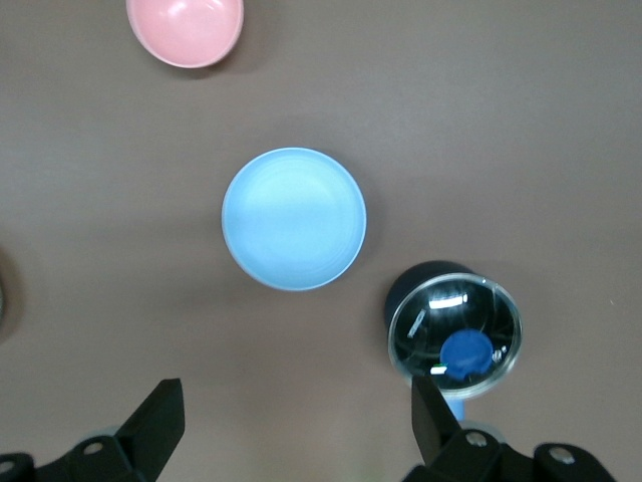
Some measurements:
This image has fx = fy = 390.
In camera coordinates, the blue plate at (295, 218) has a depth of 55.7 centimetres.
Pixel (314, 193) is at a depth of 54.8 centimetres.
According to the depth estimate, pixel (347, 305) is 58.2 centimetres from the camera.
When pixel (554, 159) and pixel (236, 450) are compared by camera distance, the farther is pixel (236, 450).
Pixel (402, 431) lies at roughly 61.8 centimetres from the camera.
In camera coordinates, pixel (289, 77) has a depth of 52.2 centimetres.
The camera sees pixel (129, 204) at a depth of 56.3 centimetres.
